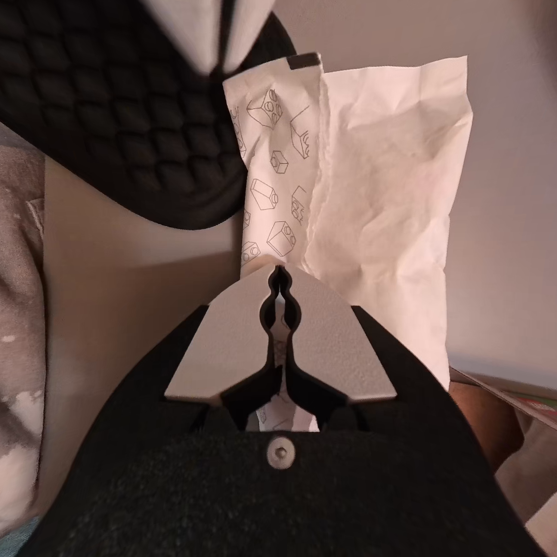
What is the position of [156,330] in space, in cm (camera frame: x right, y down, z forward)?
(-7.8, 3.3, 15.4)

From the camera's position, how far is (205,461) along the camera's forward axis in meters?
0.048

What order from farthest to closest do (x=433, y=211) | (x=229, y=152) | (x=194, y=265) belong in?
(x=194, y=265) > (x=229, y=152) > (x=433, y=211)

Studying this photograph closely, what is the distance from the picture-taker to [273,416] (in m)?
0.147

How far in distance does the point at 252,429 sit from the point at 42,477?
140 millimetres

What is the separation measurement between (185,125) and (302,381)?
0.430 feet

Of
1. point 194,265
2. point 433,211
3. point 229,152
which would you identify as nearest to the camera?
point 433,211

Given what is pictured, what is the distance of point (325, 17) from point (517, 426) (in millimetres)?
308

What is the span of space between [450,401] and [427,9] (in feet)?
0.688

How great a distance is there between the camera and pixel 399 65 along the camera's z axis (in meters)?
0.146

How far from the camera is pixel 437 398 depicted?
62mm

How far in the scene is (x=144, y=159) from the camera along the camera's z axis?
124mm

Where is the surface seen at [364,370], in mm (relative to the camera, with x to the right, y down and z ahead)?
(25, 27, 70)

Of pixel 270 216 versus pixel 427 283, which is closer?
pixel 427 283

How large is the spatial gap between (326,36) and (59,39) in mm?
134

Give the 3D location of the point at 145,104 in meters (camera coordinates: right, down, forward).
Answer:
(-0.065, -0.085, 0.121)

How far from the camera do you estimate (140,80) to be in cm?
12.0

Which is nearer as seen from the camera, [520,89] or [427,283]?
[427,283]

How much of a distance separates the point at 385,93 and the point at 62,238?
0.189 metres

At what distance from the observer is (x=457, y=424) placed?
0.057 meters

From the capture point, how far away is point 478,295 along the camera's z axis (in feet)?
0.553

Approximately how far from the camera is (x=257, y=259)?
13.8cm

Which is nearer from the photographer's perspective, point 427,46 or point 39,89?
point 39,89
